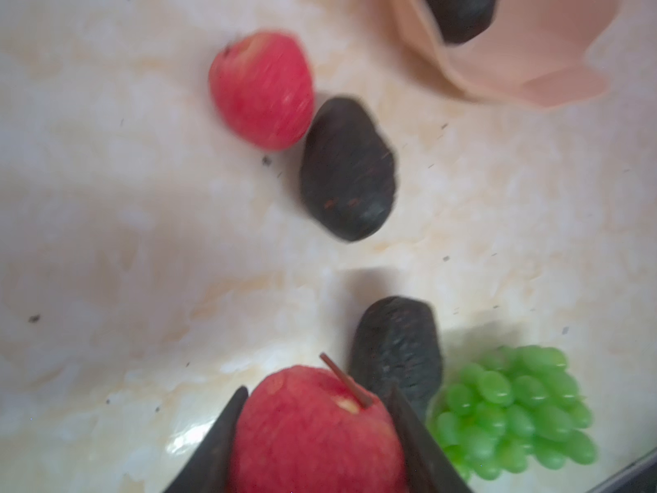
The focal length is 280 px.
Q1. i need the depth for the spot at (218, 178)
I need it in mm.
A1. 165 millimetres.

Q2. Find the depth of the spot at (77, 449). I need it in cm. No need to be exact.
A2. 13 centimetres.

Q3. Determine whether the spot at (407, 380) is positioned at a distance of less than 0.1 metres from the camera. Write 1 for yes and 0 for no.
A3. 0

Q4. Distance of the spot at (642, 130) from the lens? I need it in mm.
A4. 399 millimetres.

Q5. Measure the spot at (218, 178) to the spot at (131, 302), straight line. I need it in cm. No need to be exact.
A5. 8 centimetres.

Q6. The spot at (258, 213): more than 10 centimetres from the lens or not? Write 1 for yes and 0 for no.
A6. 1

